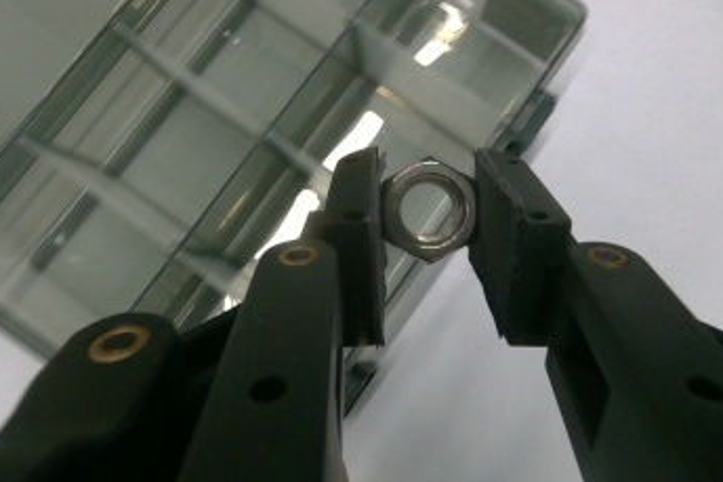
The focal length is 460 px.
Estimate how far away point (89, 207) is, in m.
0.183
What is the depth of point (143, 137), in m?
0.187
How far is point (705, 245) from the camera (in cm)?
18.9
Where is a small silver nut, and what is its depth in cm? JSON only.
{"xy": [429, 247], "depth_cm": 9.8}
